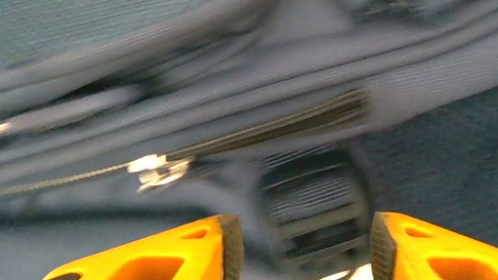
how far ahead along the gripper direction is the dark strap buckle near (314, 216)
Tell me briefly.
Answer:
2.0 centimeters more.
How far apart sideways are the gripper tips and the dark strap buckle near (314, 216), and in what direction? Reply in plain English.
Answer:
For the dark strap buckle near (314, 216): 0.2 centimeters to the right.
